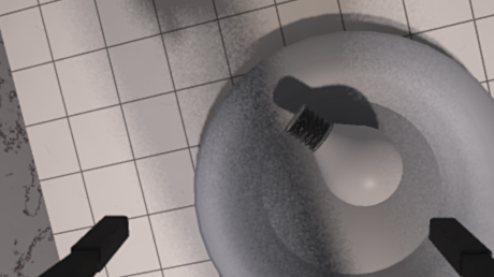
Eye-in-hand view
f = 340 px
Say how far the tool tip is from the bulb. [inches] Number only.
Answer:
4.5
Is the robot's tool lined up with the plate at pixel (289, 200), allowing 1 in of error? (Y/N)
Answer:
N
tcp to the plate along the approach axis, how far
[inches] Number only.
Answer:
6.2
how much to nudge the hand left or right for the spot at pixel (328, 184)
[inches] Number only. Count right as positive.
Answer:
+1.4
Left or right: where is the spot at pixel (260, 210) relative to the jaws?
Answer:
left
